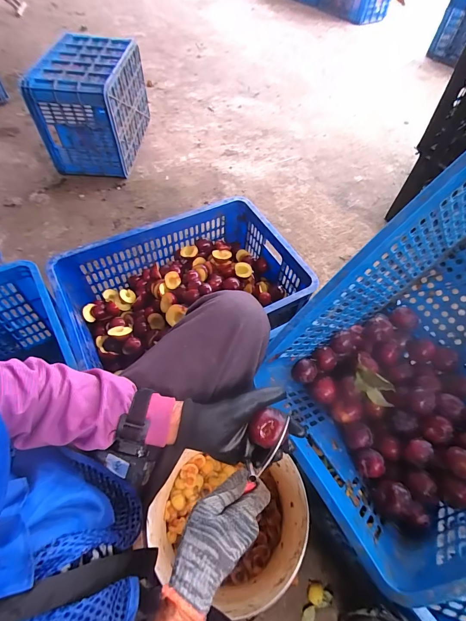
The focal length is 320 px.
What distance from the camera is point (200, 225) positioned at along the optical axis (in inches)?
34.09

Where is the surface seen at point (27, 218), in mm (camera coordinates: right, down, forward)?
(-806, -361, 1235)

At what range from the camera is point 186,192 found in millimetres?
1373

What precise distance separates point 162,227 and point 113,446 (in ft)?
1.884

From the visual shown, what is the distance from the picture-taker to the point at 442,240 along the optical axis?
1.889ft

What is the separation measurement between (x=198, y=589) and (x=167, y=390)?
0.694ft

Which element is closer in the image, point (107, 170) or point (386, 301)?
point (386, 301)

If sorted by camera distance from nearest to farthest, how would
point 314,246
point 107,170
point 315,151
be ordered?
1. point 314,246
2. point 107,170
3. point 315,151

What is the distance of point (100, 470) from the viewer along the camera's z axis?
0.404 metres

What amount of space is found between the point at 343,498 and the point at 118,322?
0.631 meters

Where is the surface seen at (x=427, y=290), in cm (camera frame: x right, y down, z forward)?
(40.6, -4.1, 65.6)

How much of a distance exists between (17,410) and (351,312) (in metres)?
0.545

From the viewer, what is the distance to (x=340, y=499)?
0.463 metres

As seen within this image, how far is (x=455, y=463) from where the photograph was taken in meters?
0.485

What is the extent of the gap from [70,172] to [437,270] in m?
1.469

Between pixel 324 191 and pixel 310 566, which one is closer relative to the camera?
pixel 310 566

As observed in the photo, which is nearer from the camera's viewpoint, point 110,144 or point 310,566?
point 310,566

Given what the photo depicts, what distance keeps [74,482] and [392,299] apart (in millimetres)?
653

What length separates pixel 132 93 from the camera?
138.2 cm

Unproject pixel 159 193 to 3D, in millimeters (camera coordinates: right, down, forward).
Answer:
(-311, -495, 1334)

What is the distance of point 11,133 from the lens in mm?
1558

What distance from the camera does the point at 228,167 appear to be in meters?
1.469

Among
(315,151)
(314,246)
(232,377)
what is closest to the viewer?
(232,377)
